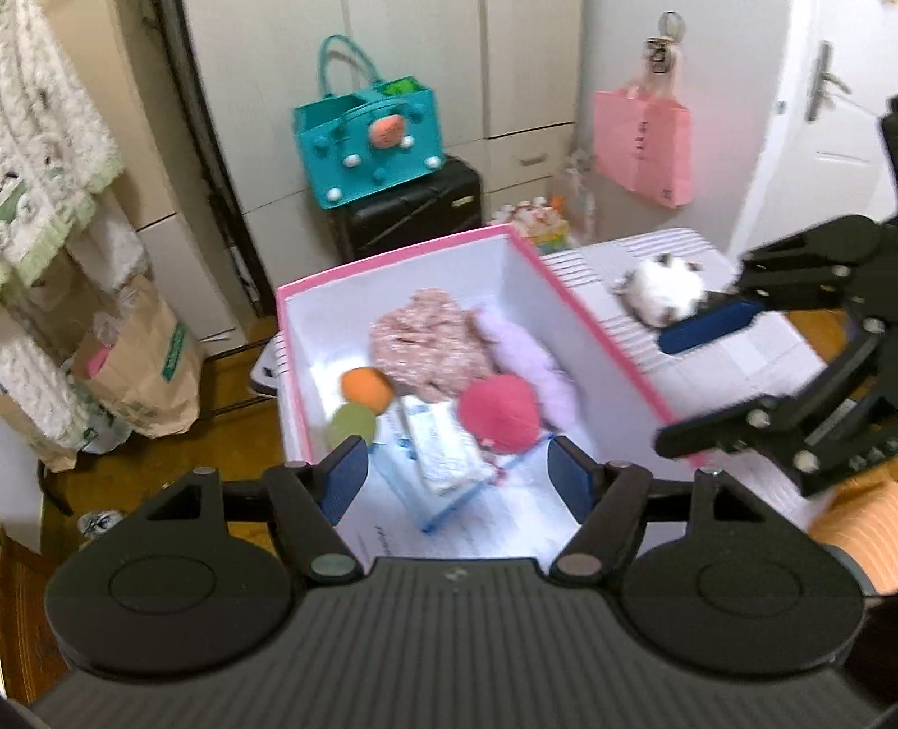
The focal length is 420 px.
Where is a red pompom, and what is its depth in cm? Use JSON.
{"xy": [499, 411], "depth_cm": 28.4}
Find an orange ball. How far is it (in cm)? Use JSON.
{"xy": [366, 386], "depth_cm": 32.6}
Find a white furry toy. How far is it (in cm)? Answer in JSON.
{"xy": [667, 291], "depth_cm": 36.8}
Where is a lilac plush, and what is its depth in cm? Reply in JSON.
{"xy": [528, 364], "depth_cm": 30.9}
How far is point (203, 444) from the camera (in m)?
1.026
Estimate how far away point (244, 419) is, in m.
1.085
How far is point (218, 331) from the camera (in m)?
1.165
